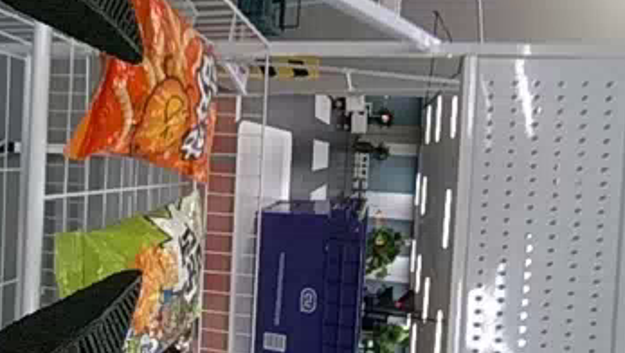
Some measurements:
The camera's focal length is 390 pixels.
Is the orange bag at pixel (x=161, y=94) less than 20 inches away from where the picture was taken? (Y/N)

Y

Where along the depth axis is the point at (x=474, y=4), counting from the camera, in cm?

196.6

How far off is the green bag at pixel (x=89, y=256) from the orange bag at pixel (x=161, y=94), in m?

0.142

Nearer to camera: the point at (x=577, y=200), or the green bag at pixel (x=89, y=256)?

green bag at pixel (x=89, y=256)

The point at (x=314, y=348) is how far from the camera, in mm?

1166

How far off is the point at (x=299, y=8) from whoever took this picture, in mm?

2046

